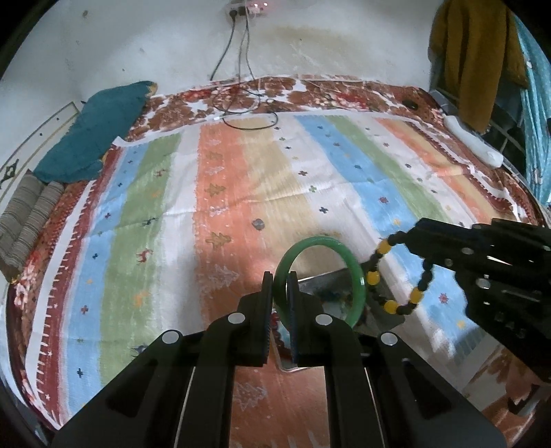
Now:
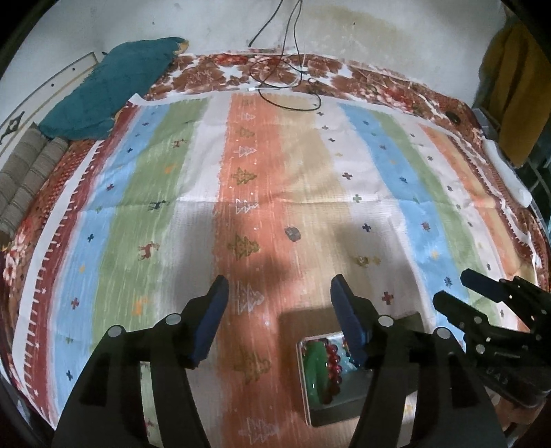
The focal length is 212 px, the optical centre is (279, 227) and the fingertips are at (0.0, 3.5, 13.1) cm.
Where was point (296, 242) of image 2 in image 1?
[262, 230]
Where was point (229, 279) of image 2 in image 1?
[208, 265]
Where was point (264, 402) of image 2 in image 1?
[249, 366]
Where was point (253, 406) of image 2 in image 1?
[240, 370]
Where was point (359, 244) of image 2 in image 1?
[318, 224]
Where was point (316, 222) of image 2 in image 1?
[278, 213]
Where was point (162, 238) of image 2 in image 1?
[154, 245]
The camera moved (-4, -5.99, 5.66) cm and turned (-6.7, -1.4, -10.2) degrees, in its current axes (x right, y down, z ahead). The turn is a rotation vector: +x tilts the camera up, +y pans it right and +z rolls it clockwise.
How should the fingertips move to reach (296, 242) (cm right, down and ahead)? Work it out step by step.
Match in image 1: (262, 230)
Lens distortion: small
Corrected for the turn = (262, 230) rotated by (6.7, 1.4, 10.2) degrees = (269, 203)
Shift in y = 203 - 242 = -39 px
Pixels from centre = 203 - 227 = -24 px
Depth = (focal length · move down - pixels from centre · move ahead) / shift = (212 · (-5.99) - (-24) · 5.66) / (-39) = (-1269.88 - (-135.84)) / (-39) = -1134.04 / (-39) = 29.1 cm
Right of the camera = (x - centre x) · depth / focal length = (296 - 279) · 29.1 / 212 = 2.3 cm
Down from the camera = (y - centre y) · depth / focal length = (242 - 227) · 29.1 / 212 = 2.1 cm
From the fingertips = (right, down, depth) - fingertips = (2.3, 2.1, 29.1) - (0.0, 3.5, 13.1) = (2.3, -1.4, 16.0) cm
Is that point where the fingertips would close? no
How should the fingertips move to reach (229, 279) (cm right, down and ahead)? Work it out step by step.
Match in image 1: (208, 265)
Lens distortion: small
Corrected for the turn = (208, 265) rotated by (6.7, 1.4, 10.2) degrees = (211, 227)
Shift in y = 227 - 279 = -52 px
Pixels from centre = 227 - 227 = 0 px
Depth = (focal length · move down - pixels from centre · move ahead) / shift = (212 · (-5.99) - 0 · 5.66) / (-52) = (-1269.88 - 0) / (-52) = -1269.88 / (-52) = 24.4 cm
Right of the camera ≈ -6.0 cm
Down from the camera ≈ 6.2 cm
From the fingertips = (right, down, depth) - fingertips = (-6.0, 6.2, 24.4) - (0.0, 3.5, 13.1) = (-6.0, 2.7, 11.3) cm
Is that point where the fingertips would close? no
